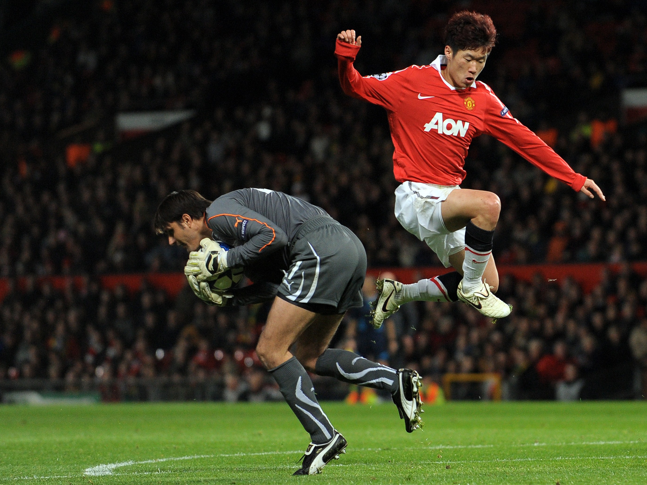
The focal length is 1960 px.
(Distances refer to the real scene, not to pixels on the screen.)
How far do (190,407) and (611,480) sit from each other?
2037 centimetres

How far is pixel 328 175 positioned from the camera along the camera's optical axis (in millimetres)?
39438

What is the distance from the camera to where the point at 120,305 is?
3755 centimetres

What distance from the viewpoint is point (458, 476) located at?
36.0ft

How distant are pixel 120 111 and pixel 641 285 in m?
22.8

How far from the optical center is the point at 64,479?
38.0 ft

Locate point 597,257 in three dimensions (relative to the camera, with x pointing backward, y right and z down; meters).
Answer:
(-32.20, 4.51, 0.25)

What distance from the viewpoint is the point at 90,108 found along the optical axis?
5164cm

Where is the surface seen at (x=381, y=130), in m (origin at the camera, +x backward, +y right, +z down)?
(-40.81, 1.21, -2.33)

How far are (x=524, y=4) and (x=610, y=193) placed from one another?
43.2ft

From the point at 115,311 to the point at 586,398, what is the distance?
36.9 ft

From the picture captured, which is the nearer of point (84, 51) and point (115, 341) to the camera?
point (115, 341)

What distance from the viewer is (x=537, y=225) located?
112 feet

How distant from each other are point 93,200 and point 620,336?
1712 centimetres

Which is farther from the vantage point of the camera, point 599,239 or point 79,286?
point 79,286

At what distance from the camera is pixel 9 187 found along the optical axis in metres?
46.8

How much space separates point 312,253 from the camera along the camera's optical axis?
38.0 ft

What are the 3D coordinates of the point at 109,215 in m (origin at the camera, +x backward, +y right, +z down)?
(-42.74, -4.67, -0.58)

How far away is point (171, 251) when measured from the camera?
39.2m

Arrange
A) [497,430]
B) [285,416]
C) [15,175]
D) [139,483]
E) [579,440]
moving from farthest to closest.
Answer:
[15,175], [285,416], [497,430], [579,440], [139,483]

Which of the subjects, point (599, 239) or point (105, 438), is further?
point (599, 239)

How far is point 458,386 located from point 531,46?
12.7m

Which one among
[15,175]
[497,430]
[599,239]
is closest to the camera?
[497,430]
